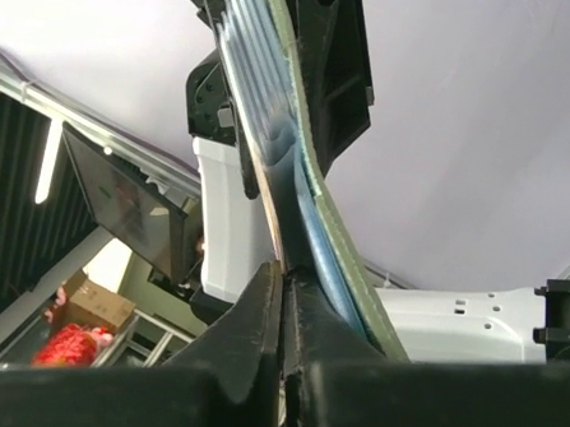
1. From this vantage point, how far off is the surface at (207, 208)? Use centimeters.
46.0cm or so.
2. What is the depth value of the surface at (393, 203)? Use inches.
30.6in or so.
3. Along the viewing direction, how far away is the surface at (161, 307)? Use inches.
Its depth is about 173.6in.
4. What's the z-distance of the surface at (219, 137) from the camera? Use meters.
About 0.391m from the camera.
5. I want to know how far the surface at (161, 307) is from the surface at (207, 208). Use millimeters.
I get 4122mm.
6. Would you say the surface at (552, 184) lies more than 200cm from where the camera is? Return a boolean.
false
